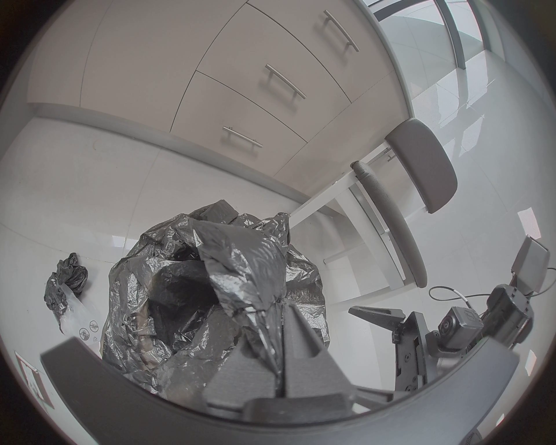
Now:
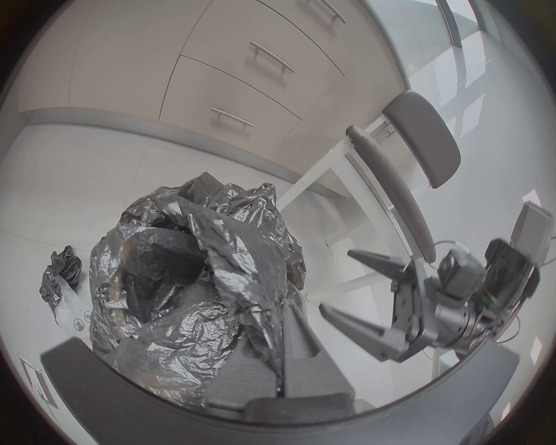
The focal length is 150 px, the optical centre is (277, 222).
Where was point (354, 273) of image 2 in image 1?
[349, 293]
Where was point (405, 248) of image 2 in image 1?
[399, 273]
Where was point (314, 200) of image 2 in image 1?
[313, 217]
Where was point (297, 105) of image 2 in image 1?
[305, 130]
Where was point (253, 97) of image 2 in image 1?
[264, 119]
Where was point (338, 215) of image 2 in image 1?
[337, 233]
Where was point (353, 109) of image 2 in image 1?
[357, 135]
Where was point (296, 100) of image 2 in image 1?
[304, 124]
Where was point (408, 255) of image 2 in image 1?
[401, 279]
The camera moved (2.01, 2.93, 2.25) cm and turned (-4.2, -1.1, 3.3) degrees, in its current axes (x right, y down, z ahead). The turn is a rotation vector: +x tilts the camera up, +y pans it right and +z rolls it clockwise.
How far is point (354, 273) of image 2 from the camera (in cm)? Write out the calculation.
Same point in image 1: (349, 293)
Lens distortion: too large to triangulate
Estimated depth: about 85.2 cm
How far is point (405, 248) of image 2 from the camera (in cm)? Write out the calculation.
Same point in image 1: (399, 273)
Lens distortion: too large to triangulate
Estimated depth: about 28.7 cm
